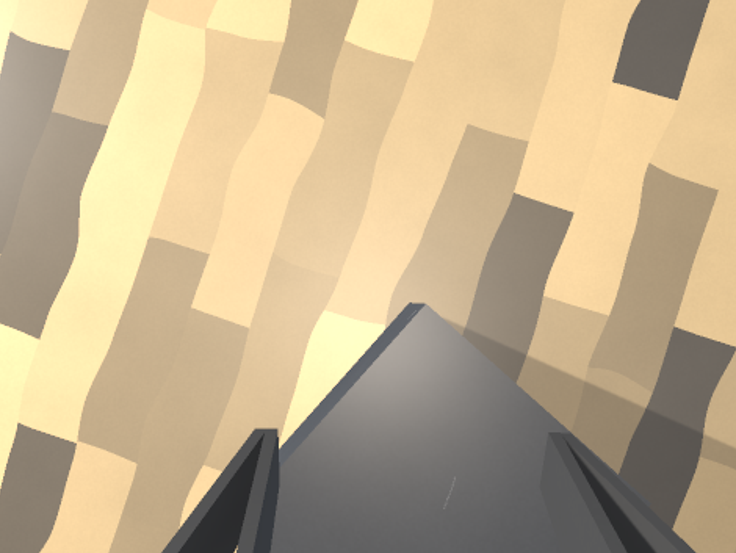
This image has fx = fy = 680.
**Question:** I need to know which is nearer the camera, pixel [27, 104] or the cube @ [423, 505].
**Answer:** The cube @ [423, 505].

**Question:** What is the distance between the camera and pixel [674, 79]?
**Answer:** Roughly 0.192 m.

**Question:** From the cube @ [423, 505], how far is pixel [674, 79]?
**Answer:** Roughly 0.138 m.

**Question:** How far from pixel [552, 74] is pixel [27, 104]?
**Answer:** Roughly 0.147 m.

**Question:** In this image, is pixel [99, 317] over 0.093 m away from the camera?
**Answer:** Yes.

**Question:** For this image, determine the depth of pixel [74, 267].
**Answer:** Roughly 0.191 m.

